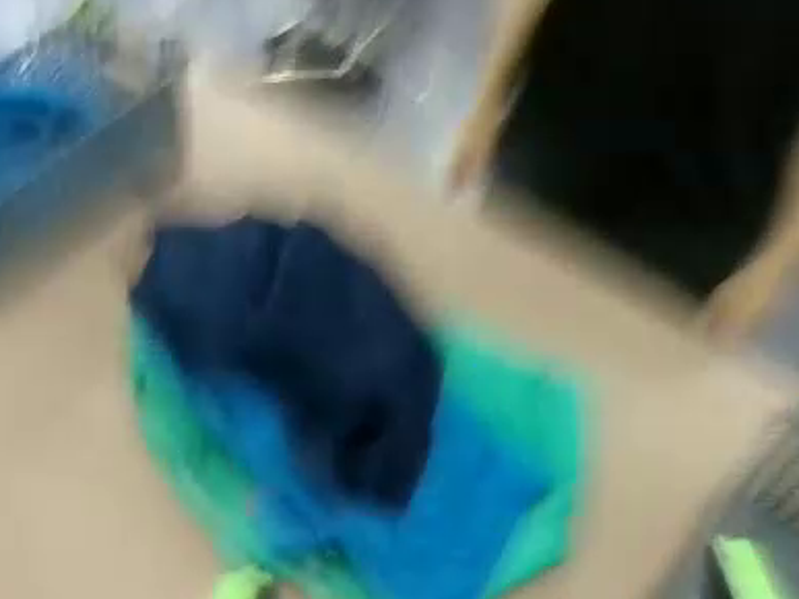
Question: I need the width of the navy cloth at x=269, y=302.
Answer: ~10.3 centimetres

Question: Distance of the navy cloth at x=269, y=302 from the lens?
Answer: ~44.5 centimetres

